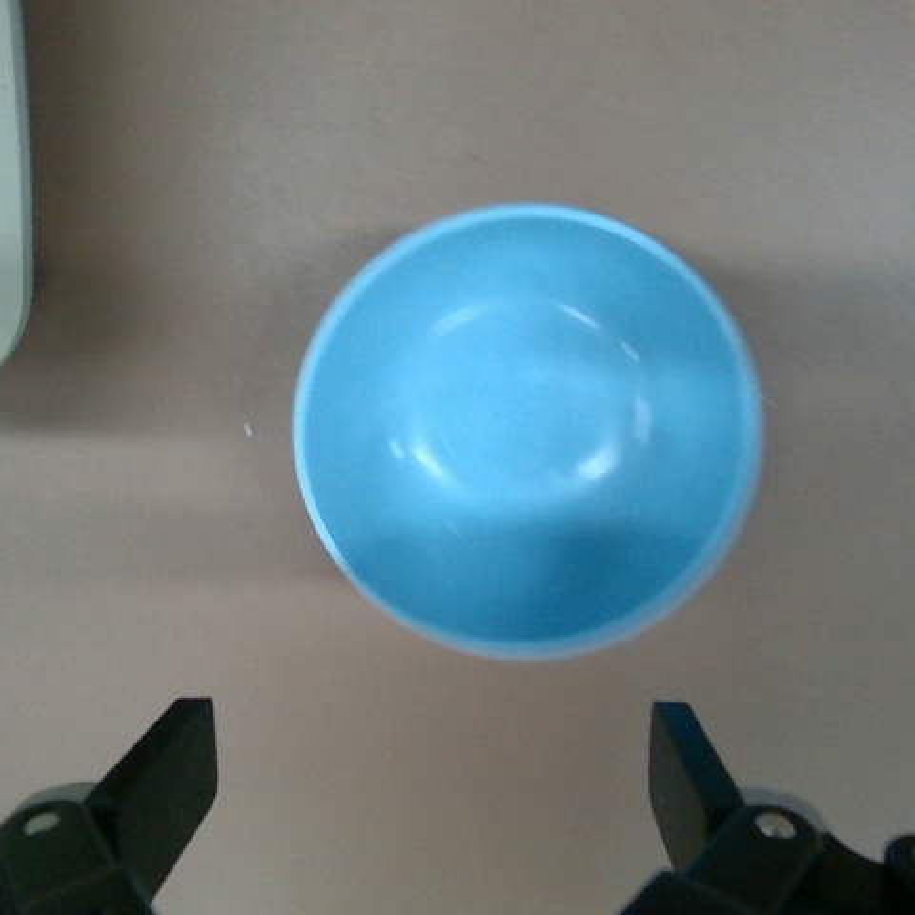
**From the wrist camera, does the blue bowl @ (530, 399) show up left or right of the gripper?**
right

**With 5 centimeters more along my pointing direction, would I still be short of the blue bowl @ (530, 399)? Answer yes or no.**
yes

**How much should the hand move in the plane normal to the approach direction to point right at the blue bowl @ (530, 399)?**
right by 2.8 centimeters, up by 7.7 centimeters

